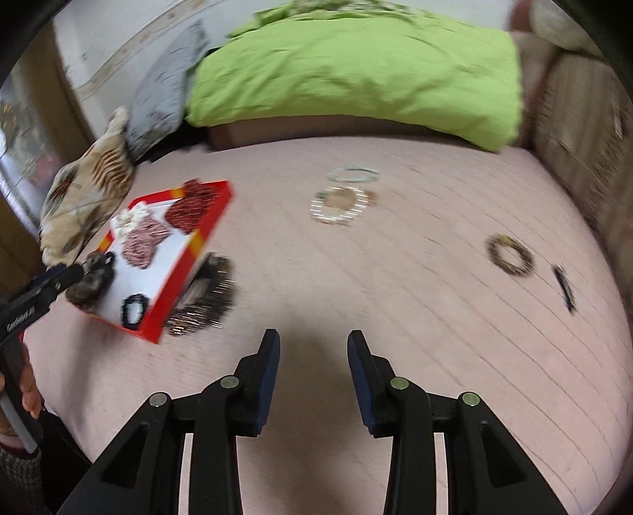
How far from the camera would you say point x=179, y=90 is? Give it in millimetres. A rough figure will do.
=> 408 millimetres
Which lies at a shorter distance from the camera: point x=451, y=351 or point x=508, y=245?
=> point x=451, y=351
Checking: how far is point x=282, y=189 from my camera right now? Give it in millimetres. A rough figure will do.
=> 355 millimetres
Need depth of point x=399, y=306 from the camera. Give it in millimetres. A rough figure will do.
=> 212 millimetres
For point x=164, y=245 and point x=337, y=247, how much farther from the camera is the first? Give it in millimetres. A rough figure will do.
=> 51 millimetres
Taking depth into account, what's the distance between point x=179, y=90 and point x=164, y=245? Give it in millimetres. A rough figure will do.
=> 438 millimetres
